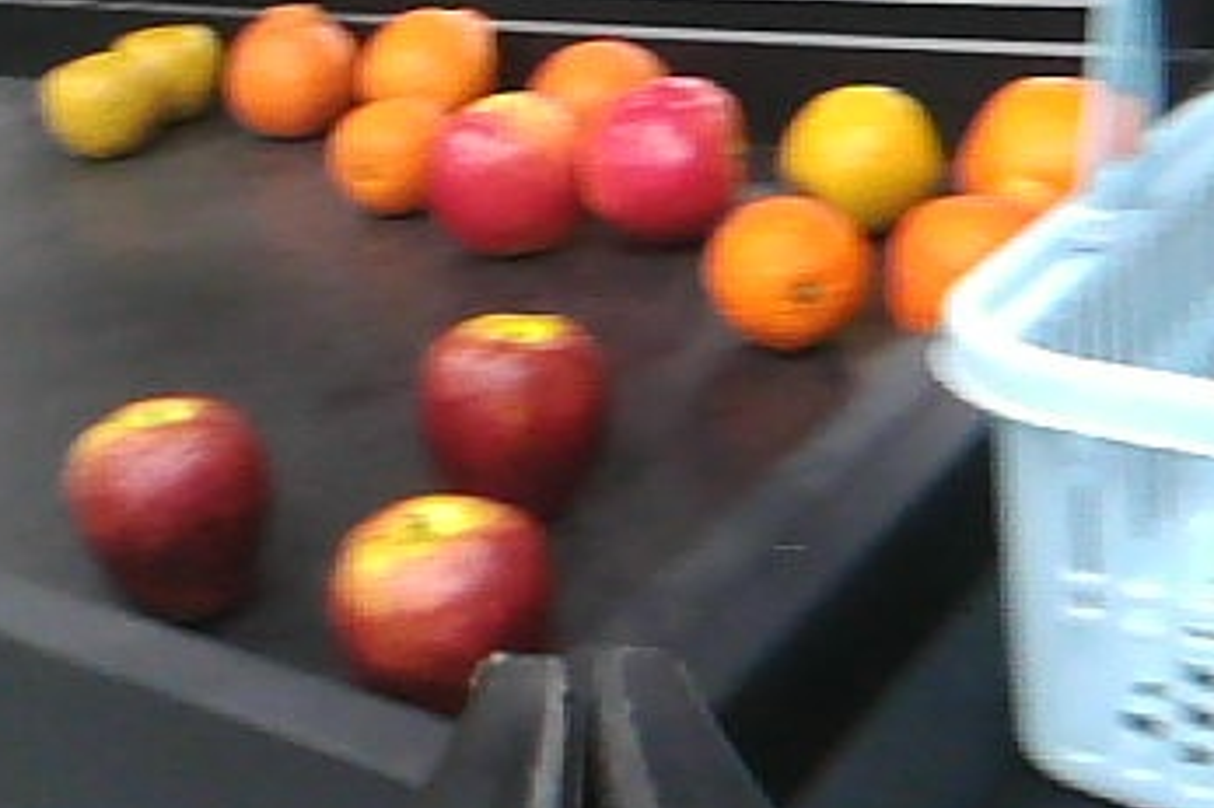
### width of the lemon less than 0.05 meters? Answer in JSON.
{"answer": false}

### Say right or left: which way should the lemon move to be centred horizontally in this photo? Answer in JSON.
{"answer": "right"}

